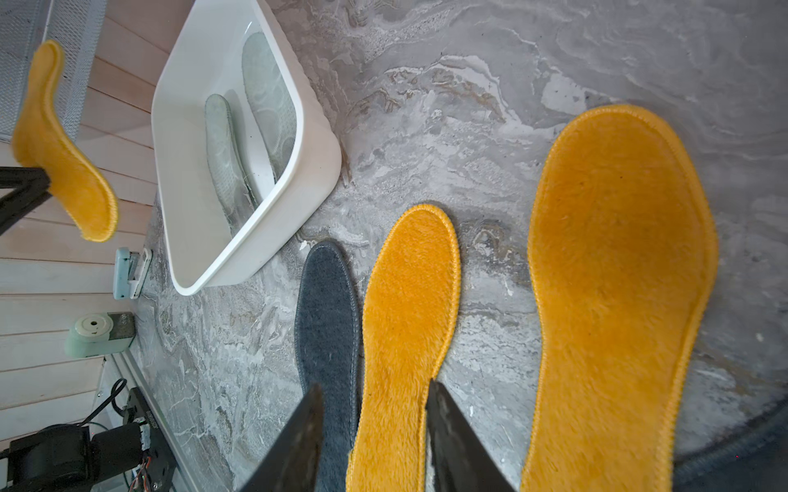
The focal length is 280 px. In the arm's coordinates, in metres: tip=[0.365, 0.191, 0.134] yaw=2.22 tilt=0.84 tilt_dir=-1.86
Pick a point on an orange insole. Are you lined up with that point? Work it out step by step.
Orange insole: pixel (411, 301)
Going straight down, the gripper lands at: (476, 347)
Offset right in the image ~ -0.045 m
Offset up in the image ~ 0.029 m
Image right, in the arm's axes = (cos(yaw), sin(yaw)) = (cos(2.22), sin(2.22)) = (-0.605, 0.797)
Image up, in the arm's axes = (-sin(yaw), cos(yaw)) = (-0.797, -0.605)
Move = offset right * image right + offset up * image up = -0.045 * (-0.605, 0.797) + 0.029 * (-0.797, -0.605) = (0.004, -0.053) m
New position = tip + move = (0.365, 0.191) + (0.004, -0.053) = (0.369, 0.138) m
Distance to move = sqrt(0.004**2 + (-0.053)**2) = 0.053 m
Lined up (within 0.02 m)? 0.053 >= 0.02, so no
